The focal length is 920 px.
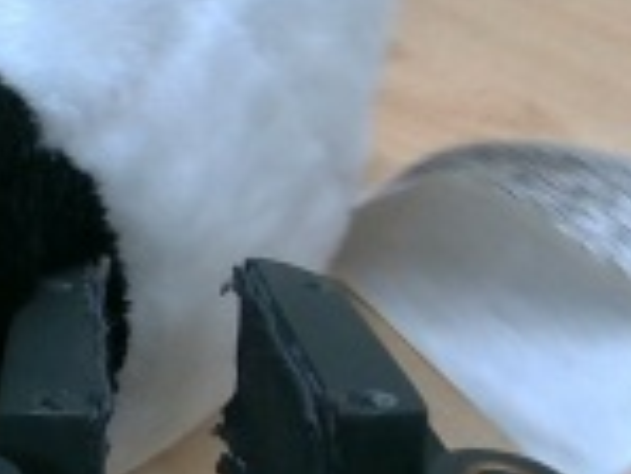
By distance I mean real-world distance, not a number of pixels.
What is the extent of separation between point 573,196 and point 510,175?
0.041 feet

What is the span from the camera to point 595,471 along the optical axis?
6.46 inches

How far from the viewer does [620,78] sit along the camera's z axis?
8.71 inches

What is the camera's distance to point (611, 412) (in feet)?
0.561

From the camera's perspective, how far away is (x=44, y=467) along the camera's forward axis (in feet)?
0.236

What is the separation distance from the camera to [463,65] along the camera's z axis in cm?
22.1

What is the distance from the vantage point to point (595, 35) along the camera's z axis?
23.0 cm

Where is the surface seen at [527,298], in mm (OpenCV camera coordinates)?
(38, 12, 184)

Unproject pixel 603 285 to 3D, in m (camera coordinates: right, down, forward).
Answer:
(0.051, 0.009, 0.187)

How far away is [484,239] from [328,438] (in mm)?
119

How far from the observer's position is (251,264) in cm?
10.5

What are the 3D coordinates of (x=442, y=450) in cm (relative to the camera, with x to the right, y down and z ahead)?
(1.0, 1.8, 8.0)

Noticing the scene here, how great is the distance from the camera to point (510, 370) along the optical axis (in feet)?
0.571

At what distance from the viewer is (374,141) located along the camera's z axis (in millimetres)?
206
